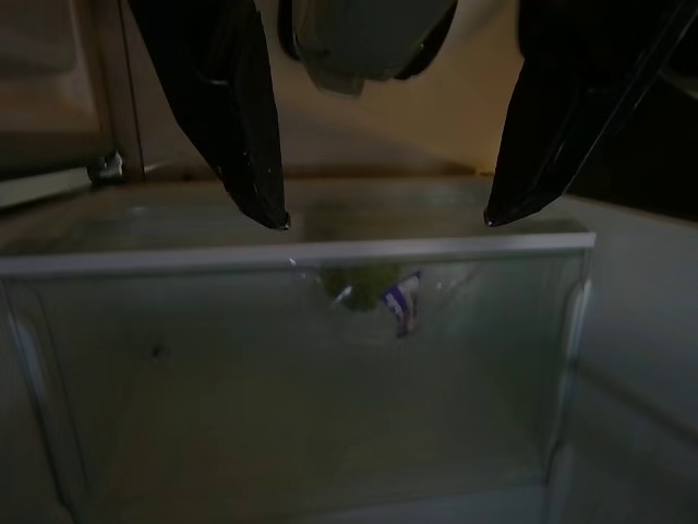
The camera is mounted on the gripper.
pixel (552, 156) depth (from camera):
82 millimetres
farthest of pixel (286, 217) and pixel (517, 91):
Pixel (286, 217)
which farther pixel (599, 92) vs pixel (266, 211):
Pixel (266, 211)
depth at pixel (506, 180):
101 millimetres
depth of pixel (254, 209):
96 millimetres
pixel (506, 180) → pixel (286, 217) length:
54 millimetres
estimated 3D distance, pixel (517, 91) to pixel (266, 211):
58 millimetres
